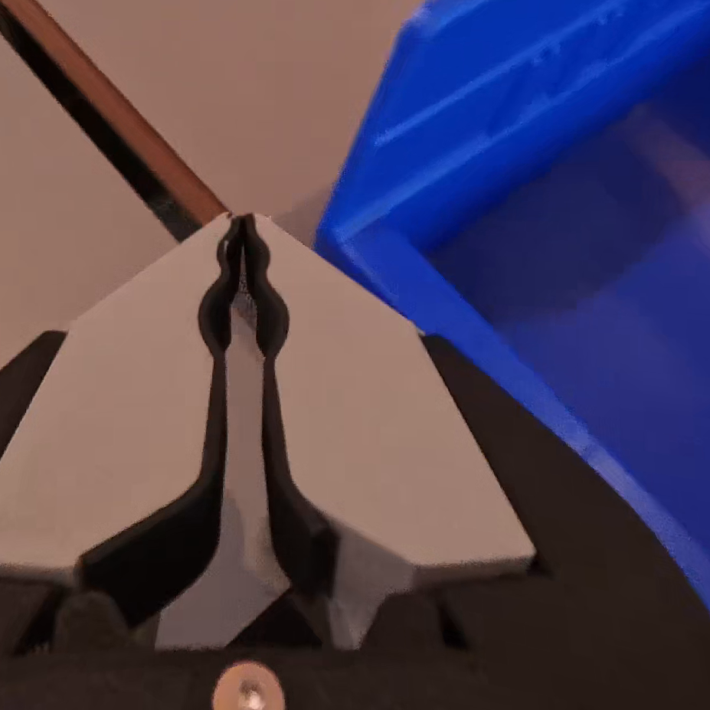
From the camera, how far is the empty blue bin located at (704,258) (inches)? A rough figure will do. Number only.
9
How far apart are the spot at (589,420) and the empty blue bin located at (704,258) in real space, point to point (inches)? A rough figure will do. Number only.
3
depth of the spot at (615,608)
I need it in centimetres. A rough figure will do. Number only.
7
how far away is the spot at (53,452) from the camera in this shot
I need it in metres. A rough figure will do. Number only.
0.07
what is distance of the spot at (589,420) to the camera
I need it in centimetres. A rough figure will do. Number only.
20
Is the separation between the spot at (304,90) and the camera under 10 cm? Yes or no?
no
